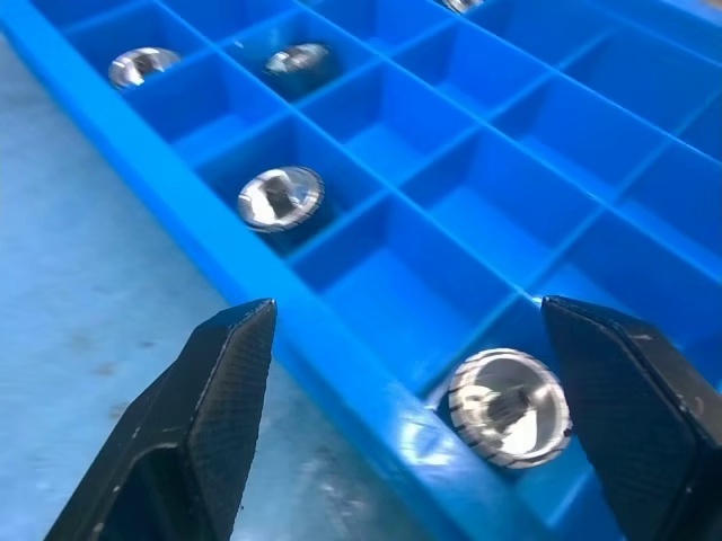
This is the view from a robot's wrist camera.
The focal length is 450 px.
### What's the 3D distance the metal roller near x=503, y=406 to the point at x=490, y=271 in mm?
42

### What's the 3D distance the point at x=493, y=232 to the point at x=394, y=106 in mm?
77

### What's the 3D distance the point at x=395, y=448 to the point at x=719, y=80 in mm?
219

### What's the 3D distance the point at x=244, y=90 to the point at x=570, y=239 in mm?
150

### How far is the metal roller near x=503, y=406 from where the picture was taken in mm?
130

### In this image, is the point at x=490, y=271 over 70 millimetres away from the camera?
Yep.

### Is the point at x=244, y=90 nearer to the camera than the point at x=570, y=239, or the other way round?
point at x=570, y=239

### please estimate depth for the point at x=719, y=80
Report lengths in mm.
195

